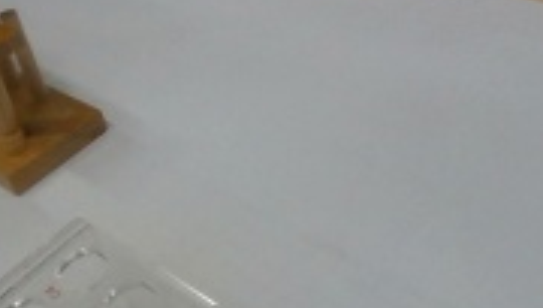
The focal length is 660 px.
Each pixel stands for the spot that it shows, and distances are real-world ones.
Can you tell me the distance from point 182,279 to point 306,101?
0.137 m

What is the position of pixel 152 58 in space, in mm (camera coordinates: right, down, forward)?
(-81, -65, 440)

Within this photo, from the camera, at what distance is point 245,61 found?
421 millimetres

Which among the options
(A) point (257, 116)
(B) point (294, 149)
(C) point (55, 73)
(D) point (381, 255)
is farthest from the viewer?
(C) point (55, 73)

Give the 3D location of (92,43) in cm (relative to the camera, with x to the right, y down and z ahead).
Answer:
(-13.0, -8.0, 46.5)

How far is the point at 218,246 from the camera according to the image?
305 mm

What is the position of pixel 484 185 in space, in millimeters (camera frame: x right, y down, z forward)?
(99, 14, 316)

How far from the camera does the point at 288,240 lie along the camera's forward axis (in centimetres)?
30.3

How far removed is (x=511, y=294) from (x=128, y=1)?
366mm

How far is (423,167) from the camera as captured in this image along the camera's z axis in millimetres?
328

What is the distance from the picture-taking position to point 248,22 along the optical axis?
459 millimetres

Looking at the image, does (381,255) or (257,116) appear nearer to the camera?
(381,255)

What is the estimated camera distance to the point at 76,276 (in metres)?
0.210

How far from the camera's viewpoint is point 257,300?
280 mm

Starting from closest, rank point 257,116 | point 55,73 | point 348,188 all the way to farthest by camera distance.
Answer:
point 348,188 < point 257,116 < point 55,73

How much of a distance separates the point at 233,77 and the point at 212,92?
0.064ft

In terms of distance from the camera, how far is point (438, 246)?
291mm

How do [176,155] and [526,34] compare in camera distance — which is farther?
[526,34]

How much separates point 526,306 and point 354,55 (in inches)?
7.70

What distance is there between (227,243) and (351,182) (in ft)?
0.225

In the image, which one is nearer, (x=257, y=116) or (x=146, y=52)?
(x=257, y=116)

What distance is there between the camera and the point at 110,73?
431 mm

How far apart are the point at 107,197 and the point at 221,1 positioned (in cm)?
21.1
